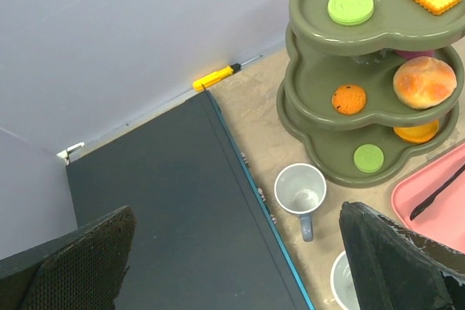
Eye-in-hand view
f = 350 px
If a waterline drawn on the image rose steadily from its bottom edge, which of the small orange cookie near (349, 98) or the bottom tier near (332, 145) would it reach last? the small orange cookie
To retreat from the small orange cookie near (349, 98), should a gripper at the image's centre head left or right in the picture? left
Is the small orange cookie near (349, 98) closer to the image's left edge than to its right edge? no
